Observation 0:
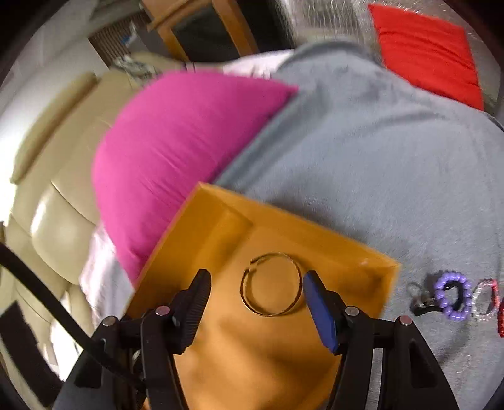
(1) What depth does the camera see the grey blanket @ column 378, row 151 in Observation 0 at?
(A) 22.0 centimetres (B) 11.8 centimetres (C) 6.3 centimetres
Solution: A
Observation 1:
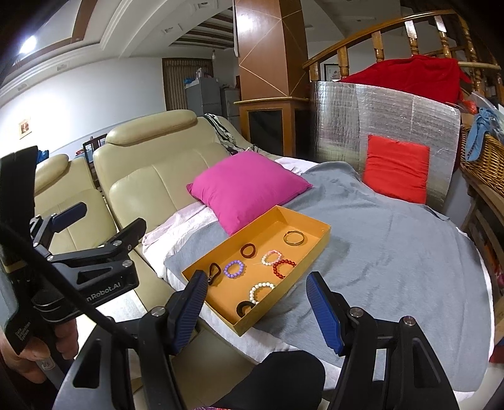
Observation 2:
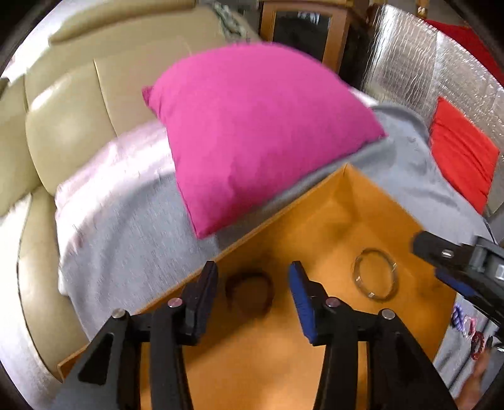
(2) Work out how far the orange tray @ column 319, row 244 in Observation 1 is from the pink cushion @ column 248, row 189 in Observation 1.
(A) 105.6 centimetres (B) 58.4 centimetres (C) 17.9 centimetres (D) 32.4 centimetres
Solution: D
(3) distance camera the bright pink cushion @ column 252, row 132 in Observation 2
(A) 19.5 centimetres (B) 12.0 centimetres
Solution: A
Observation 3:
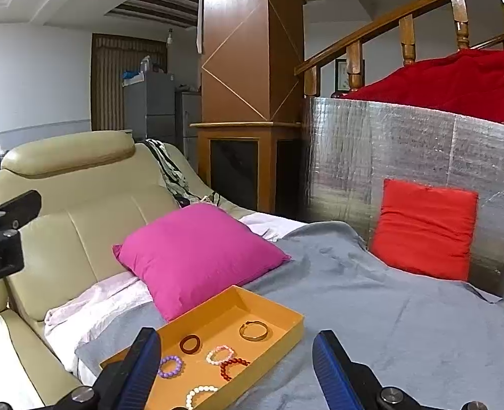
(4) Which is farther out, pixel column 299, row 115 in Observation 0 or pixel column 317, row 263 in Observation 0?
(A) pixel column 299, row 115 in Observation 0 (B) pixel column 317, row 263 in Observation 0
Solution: A
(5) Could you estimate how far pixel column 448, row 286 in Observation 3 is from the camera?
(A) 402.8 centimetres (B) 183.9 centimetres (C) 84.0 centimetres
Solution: C
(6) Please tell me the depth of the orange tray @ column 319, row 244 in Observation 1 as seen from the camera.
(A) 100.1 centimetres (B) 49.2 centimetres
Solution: B
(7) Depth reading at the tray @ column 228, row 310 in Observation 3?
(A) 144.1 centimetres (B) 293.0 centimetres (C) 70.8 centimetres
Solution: C
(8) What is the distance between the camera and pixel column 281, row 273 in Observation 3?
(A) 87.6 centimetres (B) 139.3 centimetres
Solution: A
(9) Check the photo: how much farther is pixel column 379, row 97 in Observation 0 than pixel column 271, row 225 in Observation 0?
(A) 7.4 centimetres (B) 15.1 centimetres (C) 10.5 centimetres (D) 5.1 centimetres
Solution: A
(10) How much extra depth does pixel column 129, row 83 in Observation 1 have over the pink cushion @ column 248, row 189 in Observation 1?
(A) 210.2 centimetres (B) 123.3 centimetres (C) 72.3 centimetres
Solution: A
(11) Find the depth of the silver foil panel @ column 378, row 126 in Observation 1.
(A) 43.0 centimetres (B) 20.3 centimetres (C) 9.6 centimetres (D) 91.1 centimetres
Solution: D
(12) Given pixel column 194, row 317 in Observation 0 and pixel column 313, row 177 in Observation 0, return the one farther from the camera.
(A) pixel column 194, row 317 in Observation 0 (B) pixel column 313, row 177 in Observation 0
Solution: B
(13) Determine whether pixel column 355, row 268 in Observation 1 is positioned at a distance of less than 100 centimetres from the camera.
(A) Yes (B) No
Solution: A
